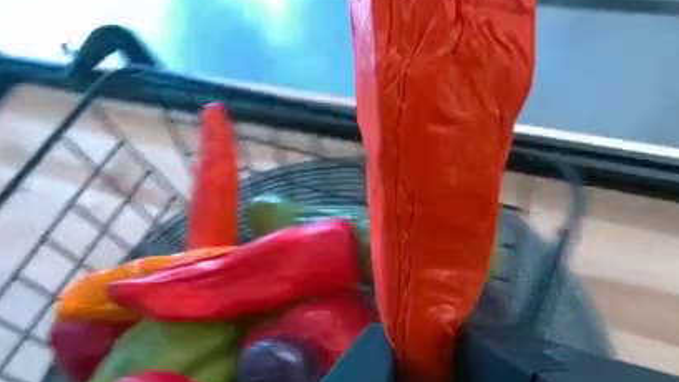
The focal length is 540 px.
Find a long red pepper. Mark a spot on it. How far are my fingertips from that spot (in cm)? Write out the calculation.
Where the fingertips would meet: pixel (419, 342), depth ≈ 10.9 cm
Long red pepper: pixel (293, 266), depth ≈ 25.1 cm
Ahead = object depth − fingertip depth = 25.1 − 10.9 = 14.2 cm
Right of the fingertips ≈ -4.5 cm
Down from the fingertips ≈ -1.1 cm
Straight-line distance = √(ahead² + right² + down²) = √(14.2² + (-4.5)² + (-1.1)²) = 14.9 cm
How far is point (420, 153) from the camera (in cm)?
8.0
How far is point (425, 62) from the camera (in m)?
0.076
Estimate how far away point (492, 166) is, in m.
0.081
